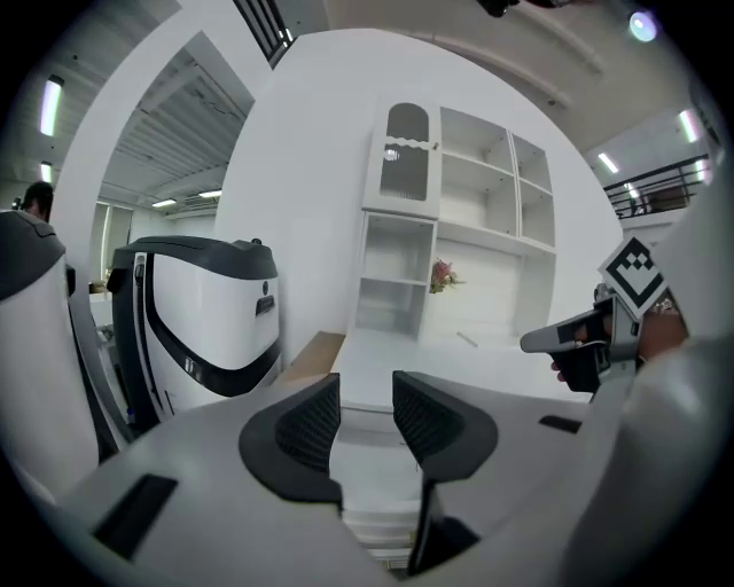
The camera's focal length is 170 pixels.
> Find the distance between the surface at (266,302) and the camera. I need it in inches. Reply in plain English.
It's 24.0 in away.
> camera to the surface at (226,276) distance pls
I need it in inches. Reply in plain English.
About 15.9 in.
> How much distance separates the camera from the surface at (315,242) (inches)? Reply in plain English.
That's 35.2 in.
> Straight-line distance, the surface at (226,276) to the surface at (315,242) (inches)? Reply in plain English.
Looks like 21.6 in.
